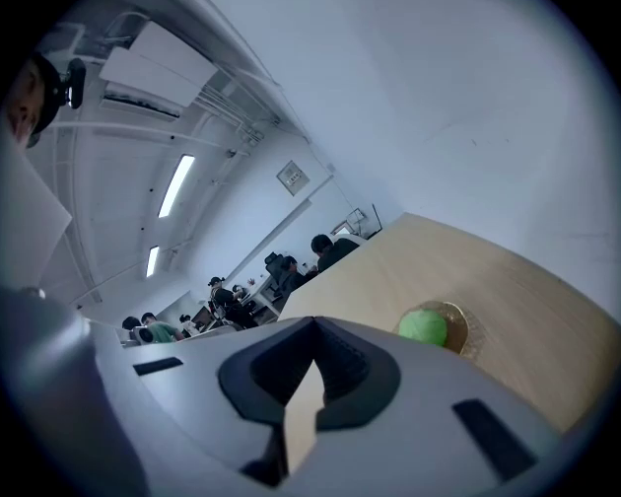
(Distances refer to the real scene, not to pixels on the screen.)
* **range point x=325, y=263 to point x=343, y=183:** 1.96 m
* **point x=241, y=171 camera range:** 2.89 m
* **point x=231, y=146 to point x=342, y=206 dist:** 2.40 m
